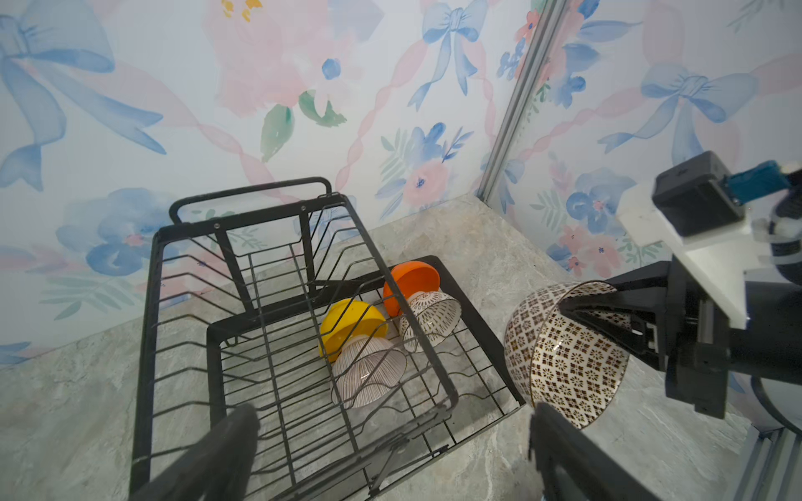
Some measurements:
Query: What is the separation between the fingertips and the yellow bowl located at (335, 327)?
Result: 31.9cm
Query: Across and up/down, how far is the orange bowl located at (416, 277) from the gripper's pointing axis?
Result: 4.4cm right, 16.6cm down
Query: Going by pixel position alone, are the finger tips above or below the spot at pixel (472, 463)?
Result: above
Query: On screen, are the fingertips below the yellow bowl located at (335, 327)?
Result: yes
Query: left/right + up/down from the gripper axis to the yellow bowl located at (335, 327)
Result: 8.0cm left, 17.5cm down
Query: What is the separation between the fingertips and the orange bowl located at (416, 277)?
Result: 40.7cm
